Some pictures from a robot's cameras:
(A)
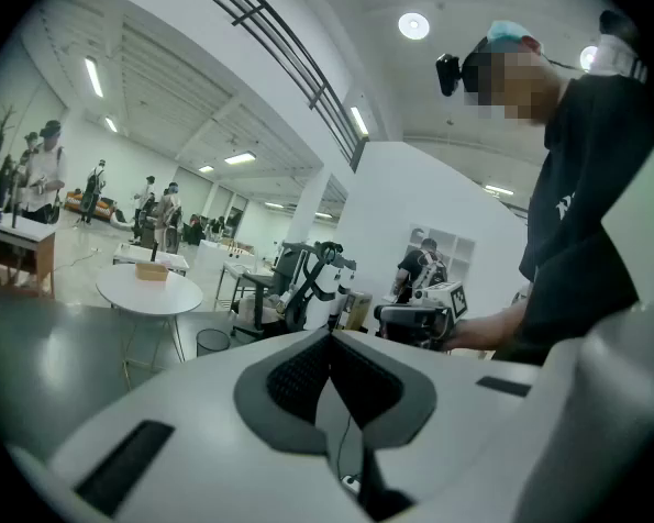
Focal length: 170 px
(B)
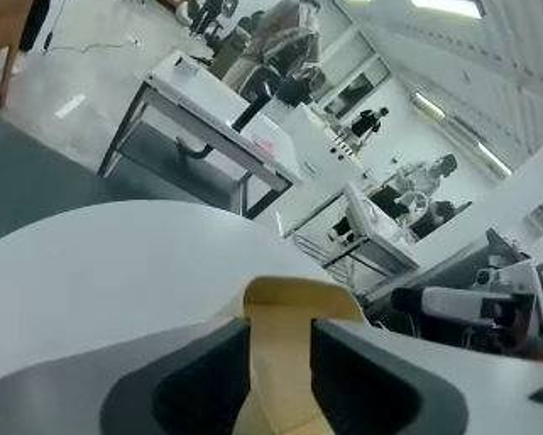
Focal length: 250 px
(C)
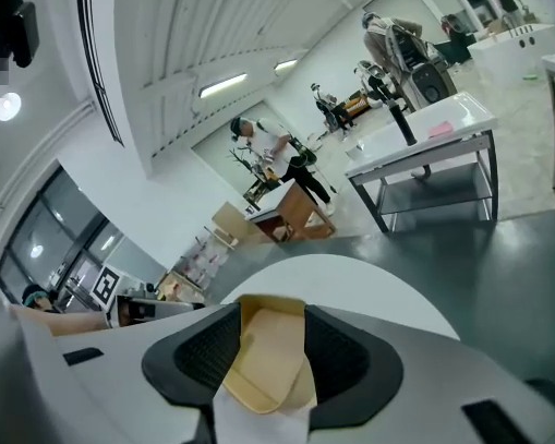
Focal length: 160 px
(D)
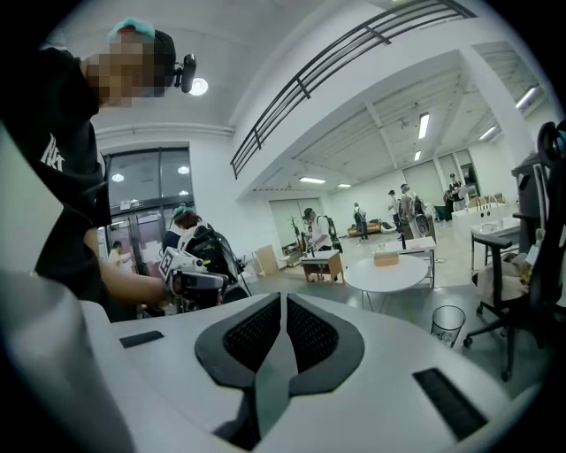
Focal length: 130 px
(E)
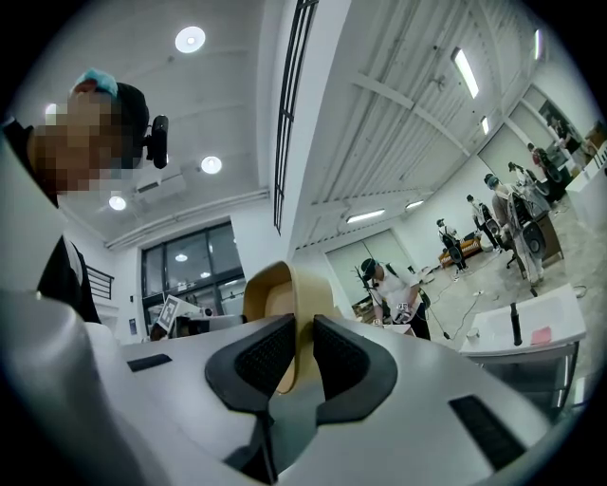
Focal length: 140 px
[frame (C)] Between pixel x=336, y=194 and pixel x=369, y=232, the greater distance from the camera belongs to pixel x=336, y=194.
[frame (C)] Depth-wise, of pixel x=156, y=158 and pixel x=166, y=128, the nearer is pixel x=166, y=128.
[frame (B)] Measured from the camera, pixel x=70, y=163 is 0.8 metres away.
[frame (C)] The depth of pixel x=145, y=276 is 2.7 metres.
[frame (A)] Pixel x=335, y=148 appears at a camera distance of 2.2 metres.
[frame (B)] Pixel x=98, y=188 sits 0.9 metres from the camera.
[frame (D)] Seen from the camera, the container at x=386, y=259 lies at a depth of 0.7 metres.
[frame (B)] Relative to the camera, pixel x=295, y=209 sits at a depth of 2.7 metres.
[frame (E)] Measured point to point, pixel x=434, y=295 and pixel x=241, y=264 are 5.1 metres apart.
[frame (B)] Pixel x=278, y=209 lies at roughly 2.4 metres from the camera.
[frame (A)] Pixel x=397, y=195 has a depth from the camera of 2.6 metres.
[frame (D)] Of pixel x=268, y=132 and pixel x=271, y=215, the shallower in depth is pixel x=268, y=132.
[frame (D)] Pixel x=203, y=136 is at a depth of 3.3 metres.
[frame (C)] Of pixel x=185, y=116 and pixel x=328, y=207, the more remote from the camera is pixel x=185, y=116.
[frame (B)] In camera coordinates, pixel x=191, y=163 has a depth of 1.2 metres.
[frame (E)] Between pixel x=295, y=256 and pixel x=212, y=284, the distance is 2.4 metres.
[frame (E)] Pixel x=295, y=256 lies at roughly 4.0 metres from the camera.
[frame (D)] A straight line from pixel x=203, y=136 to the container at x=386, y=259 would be 5.1 metres long.
